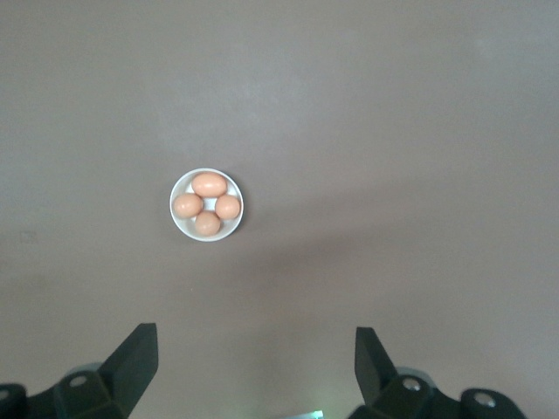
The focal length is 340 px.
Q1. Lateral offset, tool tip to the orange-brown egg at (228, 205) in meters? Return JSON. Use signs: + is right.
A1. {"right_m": -0.072}

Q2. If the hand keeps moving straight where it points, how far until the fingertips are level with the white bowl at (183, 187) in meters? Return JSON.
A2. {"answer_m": 0.417}

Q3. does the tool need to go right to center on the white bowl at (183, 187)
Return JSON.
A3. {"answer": false}

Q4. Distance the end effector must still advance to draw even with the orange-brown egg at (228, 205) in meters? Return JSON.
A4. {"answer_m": 0.392}

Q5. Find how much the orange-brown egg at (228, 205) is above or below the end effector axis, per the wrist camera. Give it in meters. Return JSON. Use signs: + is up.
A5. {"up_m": 0.023}

